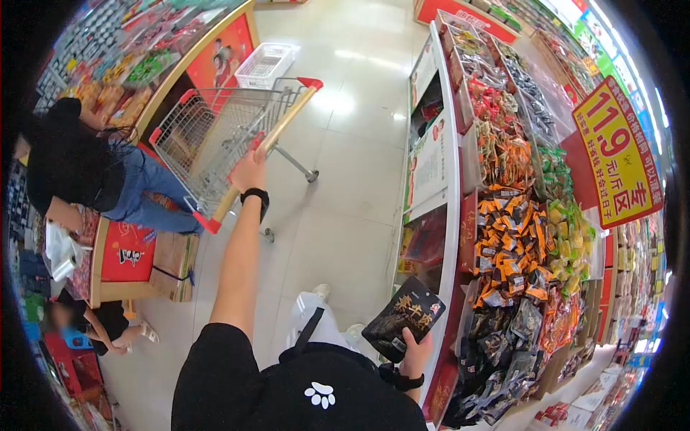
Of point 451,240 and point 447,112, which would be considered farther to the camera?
point 447,112

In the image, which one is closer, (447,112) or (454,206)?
(454,206)

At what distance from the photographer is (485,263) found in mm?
570

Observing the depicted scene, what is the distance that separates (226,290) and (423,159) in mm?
1158

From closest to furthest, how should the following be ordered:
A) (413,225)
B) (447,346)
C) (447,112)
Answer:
(447,346), (447,112), (413,225)

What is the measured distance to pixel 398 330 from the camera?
1.357 ft

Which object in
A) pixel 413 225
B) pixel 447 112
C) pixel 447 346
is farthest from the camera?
pixel 413 225

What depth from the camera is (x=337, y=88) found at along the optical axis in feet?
4.941

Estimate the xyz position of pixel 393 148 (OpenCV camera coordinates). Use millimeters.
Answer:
(367, -526, 1530)

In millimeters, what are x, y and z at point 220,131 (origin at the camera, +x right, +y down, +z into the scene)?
(-839, -607, 1246)

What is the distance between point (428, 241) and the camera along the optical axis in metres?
1.289

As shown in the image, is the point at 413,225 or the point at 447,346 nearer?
the point at 447,346

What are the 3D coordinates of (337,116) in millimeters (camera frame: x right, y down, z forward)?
(-42, -752, 1485)

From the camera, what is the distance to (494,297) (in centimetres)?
50.3

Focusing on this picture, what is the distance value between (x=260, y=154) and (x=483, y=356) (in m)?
0.835

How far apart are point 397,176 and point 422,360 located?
4.312 feet

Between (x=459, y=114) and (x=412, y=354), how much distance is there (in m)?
0.907

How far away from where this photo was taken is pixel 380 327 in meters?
0.435

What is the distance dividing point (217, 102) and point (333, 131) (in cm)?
89.5

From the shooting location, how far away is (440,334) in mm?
638

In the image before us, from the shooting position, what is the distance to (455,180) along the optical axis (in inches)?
30.09

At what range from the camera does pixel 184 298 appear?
3.422 ft

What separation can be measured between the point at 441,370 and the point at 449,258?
42.1 cm
